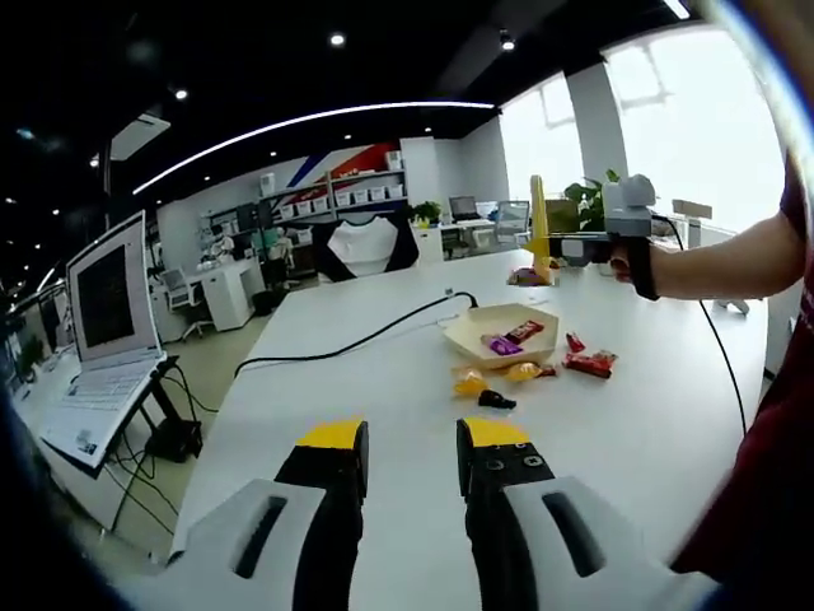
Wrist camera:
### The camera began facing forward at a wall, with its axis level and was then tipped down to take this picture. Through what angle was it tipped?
20°

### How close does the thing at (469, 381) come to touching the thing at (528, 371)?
34 millimetres

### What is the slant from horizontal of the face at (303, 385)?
0°

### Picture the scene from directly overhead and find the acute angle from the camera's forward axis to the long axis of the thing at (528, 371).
81°

